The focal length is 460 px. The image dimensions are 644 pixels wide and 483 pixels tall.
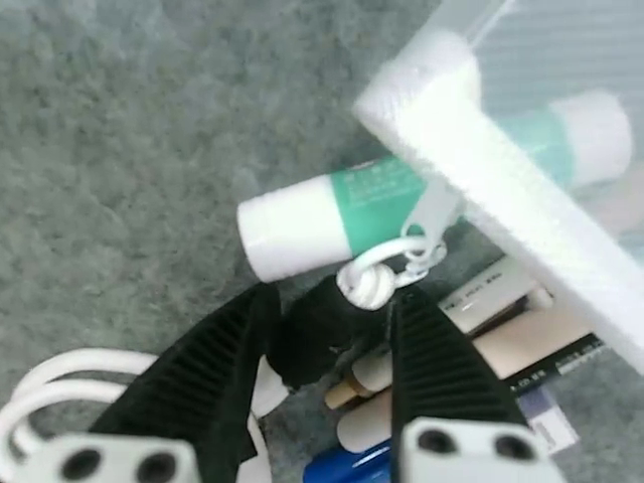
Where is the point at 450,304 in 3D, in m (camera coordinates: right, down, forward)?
(0.036, 0.018, 0.121)

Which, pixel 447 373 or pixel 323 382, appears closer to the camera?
pixel 447 373

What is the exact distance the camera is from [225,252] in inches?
4.48

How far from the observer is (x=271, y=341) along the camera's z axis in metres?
0.123

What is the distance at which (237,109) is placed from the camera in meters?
0.101

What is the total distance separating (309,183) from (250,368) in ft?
0.150

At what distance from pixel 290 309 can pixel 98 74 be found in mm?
73

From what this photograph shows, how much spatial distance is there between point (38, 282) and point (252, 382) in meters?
0.061

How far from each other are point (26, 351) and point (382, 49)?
0.121 meters

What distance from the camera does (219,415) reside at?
0.086m

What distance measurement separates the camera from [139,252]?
0.374 feet

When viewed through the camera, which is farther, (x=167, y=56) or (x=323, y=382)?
(x=323, y=382)

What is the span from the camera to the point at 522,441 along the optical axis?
7.6 cm

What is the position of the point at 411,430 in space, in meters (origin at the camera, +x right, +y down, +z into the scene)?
(0.016, 0.032, 0.076)

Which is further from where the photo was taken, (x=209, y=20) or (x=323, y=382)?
(x=323, y=382)

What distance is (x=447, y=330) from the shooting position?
10.4 cm

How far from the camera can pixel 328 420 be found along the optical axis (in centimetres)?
14.1

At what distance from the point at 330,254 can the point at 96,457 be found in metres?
0.061

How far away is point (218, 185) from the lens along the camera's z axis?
108 millimetres

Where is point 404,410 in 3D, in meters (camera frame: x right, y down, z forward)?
(0.016, 0.031, 0.083)

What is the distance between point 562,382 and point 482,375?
0.166 ft
